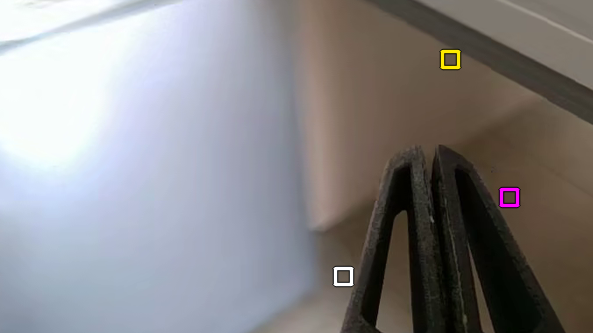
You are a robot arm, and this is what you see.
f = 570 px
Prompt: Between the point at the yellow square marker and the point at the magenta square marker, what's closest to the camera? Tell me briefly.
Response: The point at the yellow square marker, it seems.

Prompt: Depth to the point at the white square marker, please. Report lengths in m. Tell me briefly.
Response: 1.28 m or so.

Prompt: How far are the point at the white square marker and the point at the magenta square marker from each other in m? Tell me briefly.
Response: Somewhere around 0.50 m.

